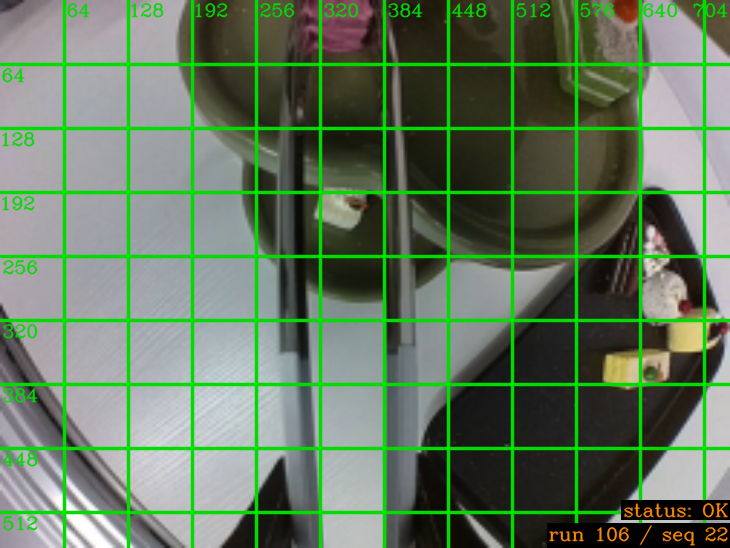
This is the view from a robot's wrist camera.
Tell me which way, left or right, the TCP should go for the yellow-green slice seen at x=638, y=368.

right

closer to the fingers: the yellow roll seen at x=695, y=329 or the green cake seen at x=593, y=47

the green cake

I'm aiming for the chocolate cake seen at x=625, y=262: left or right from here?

right

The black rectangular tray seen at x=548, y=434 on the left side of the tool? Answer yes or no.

no

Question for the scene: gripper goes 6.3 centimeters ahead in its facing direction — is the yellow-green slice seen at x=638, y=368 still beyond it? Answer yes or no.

yes

